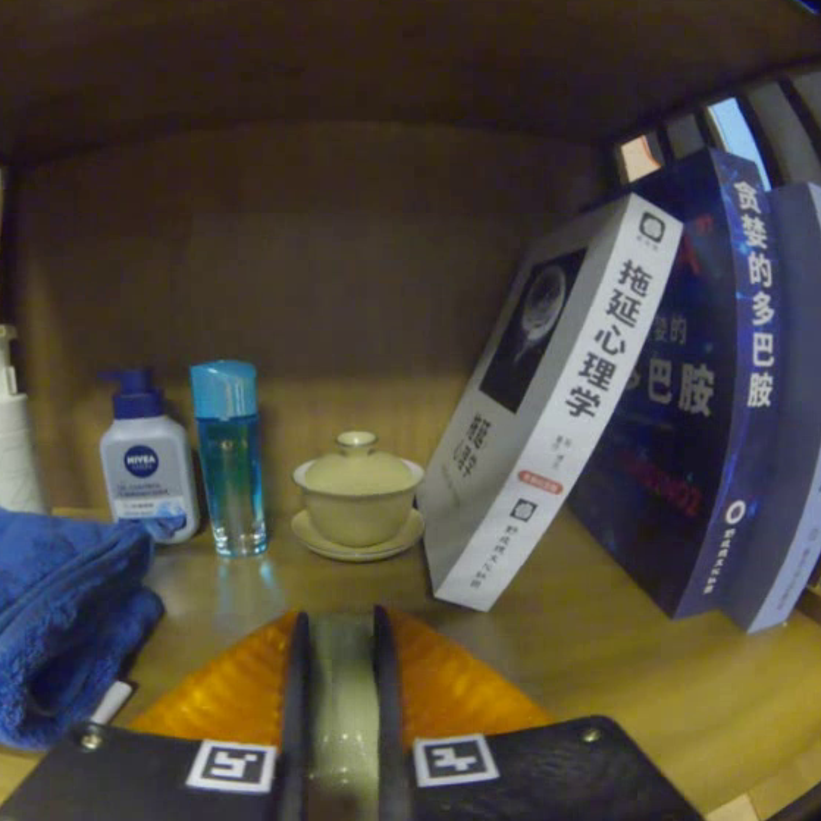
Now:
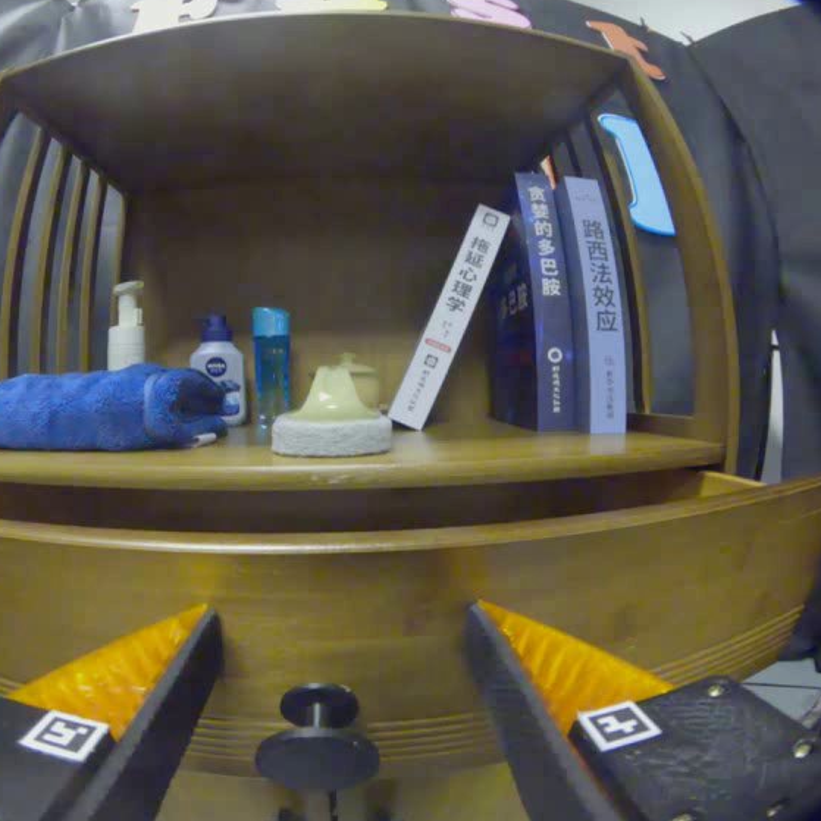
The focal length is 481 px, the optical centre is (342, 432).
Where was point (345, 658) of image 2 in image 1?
out of view
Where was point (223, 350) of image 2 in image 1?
[151, 432]
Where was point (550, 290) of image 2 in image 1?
[758, 396]
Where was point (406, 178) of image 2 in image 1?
[447, 120]
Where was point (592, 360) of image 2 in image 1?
[796, 533]
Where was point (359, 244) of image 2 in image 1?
[372, 227]
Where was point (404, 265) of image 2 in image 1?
[447, 263]
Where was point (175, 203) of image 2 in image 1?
[77, 172]
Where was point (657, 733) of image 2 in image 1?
on the gripper
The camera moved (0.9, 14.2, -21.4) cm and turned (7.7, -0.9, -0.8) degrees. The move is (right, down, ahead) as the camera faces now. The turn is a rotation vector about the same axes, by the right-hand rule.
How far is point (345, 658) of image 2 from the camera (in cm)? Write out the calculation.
In image 1: out of view, so can't triangulate
Depth by eye ≈ 14.5 cm
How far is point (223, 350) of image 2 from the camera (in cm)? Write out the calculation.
In image 1: (151, 432)
Lens distortion: too large to triangulate
Depth by eye ≈ 50.5 cm
